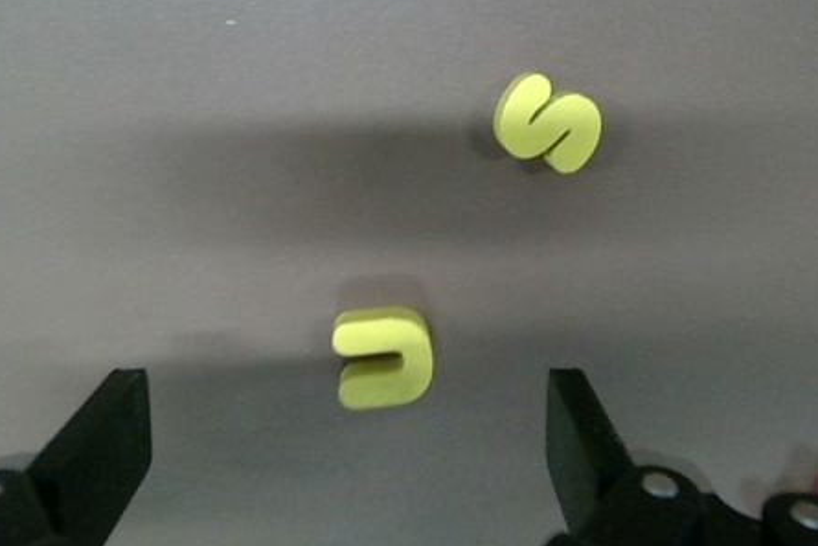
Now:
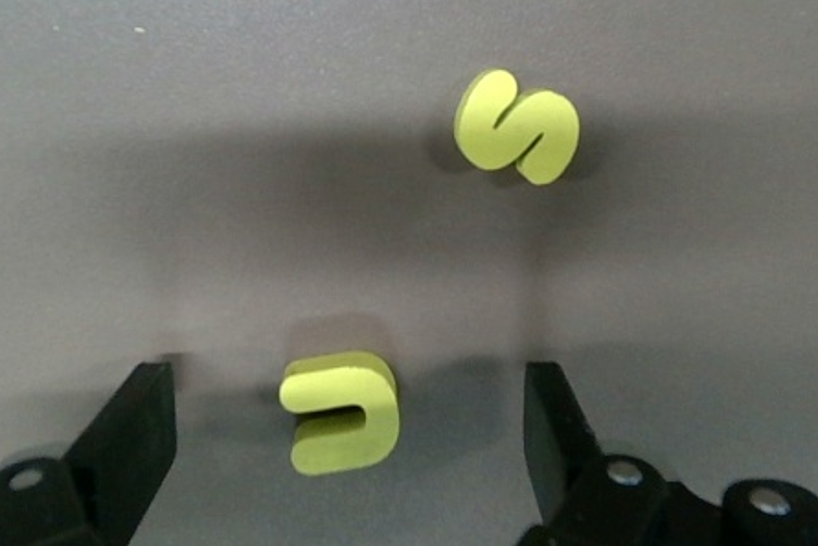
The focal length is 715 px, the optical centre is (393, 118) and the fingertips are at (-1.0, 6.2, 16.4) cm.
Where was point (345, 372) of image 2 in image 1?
[388, 324]
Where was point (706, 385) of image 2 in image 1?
[698, 353]
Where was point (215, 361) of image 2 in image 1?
[275, 313]
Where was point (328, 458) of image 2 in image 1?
[370, 395]
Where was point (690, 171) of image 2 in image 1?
[694, 168]
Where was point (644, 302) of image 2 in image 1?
[649, 278]
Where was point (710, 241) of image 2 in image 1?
[708, 228]
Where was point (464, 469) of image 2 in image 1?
[484, 411]
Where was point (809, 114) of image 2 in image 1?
[799, 125]
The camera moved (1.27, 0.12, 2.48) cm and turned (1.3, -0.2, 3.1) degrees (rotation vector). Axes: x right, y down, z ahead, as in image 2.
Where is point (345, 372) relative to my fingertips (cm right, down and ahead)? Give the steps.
In image 1: (388, 324)
Lens distortion: small
Without the rotation = (388, 324) rotated by (-1.3, 0.2, -3.1) degrees = (402, 342)
Disparity in x = 402 − 345 = 57 px
Pixels from centre = 402 − 393 = 9 px
Depth = (focal length × move right − pixels from centre × move ahead) / disparity = (715 × 1.27 − 9 × 2.48) / 57 = (908.05 − 22.32) / 57 = 885.73 / 57 = 15.5 cm
Right of the camera = (x − centre x) × depth / focal length = (345 − 393) × 15.5 / 715 = -1.0 cm
Down from the camera = (y − centre y) × depth / focal length = (372 − 118) × 15.5 / 715 = 5.5 cm
Offset = (right, down, depth) − fingertips = (-1.0, 5.5, 15.5) − (-1.0, 6.2, 16.4) = (0.0, -0.7, -0.9) cm
Between the fingers? yes
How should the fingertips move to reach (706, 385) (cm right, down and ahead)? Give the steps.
In image 1: (698, 353)
Lens distortion: small
Without the rotation = (698, 353) rotated by (-1.3, 0.2, -3.1) degrees = (716, 354)
Disparity in y = 354 − 385 = -31 px
Pixels from centre = 354 − 118 = 236 px
Depth = (focal length × move down − pixels from centre × move ahead) / disparity = (715 × 0.12 − 236 × 2.48) / (-31) = (85.8 − 585.28) / (-31) = -499.48 / (-31) = 16.1 cm
Right of the camera = (x − centre x) × depth / focal length = (706 − 393) × 16.1 / 715 = 7.0 cm
Down from the camera = (y − centre y) × depth / focal length = (385 − 118) × 16.1 / 715 = 6.0 cm
Offset = (right, down, depth) − fingertips = (7.0, 6.0, 16.1) − (-1.0, 6.2, 16.4) = (8.0, -0.2, -0.3) cm
Between the fingers? no
